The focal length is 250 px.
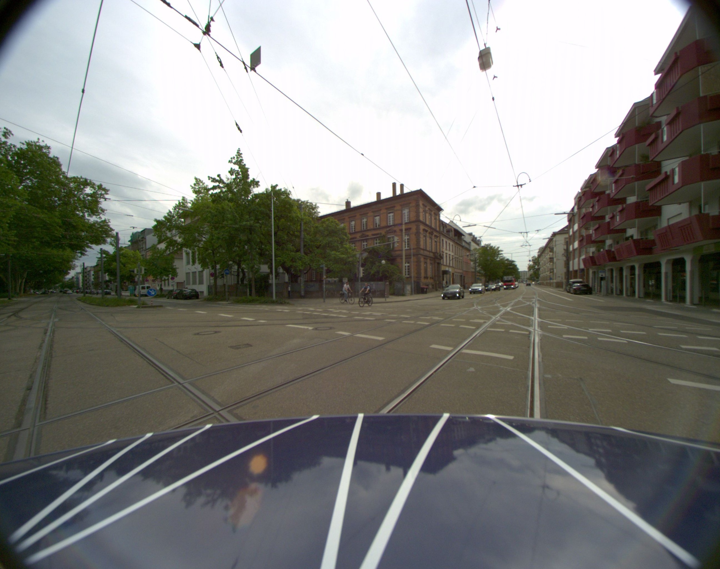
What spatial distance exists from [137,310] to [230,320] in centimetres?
1121

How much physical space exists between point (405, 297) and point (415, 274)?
1314cm

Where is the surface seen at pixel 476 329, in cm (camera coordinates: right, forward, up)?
(377, 828, -138)

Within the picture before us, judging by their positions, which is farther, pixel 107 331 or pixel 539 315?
pixel 539 315

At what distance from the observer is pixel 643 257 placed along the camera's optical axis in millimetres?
20993

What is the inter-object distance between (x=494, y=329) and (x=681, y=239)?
556 inches

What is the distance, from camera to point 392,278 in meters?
33.8

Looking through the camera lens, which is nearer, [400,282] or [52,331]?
[52,331]

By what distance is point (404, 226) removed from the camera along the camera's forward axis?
34107 millimetres

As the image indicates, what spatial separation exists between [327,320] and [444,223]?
44.5m

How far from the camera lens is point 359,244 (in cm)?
4510

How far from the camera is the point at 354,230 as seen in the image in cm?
5481

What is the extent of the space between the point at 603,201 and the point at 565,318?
23.7 m

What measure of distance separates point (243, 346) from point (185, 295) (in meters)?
32.9

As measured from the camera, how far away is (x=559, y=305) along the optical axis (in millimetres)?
16437

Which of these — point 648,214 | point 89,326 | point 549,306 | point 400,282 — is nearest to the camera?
point 89,326

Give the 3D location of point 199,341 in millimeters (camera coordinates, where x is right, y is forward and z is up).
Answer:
(-4906, 7633, -1634)

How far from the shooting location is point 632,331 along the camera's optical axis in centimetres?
758

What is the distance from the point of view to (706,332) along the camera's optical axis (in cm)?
738

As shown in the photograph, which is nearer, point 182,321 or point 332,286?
point 182,321

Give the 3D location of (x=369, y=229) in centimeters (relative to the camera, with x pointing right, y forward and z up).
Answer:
(149, 4549, 1048)

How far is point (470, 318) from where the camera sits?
10.9 metres

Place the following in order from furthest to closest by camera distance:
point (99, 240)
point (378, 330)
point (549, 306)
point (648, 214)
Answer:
1. point (99, 240)
2. point (648, 214)
3. point (549, 306)
4. point (378, 330)
